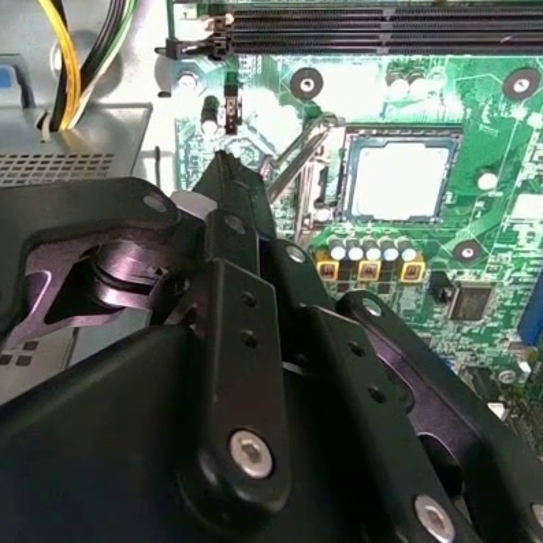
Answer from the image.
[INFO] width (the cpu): 0.038 m.
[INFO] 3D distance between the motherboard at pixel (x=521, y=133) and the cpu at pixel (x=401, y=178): 0.046 m.
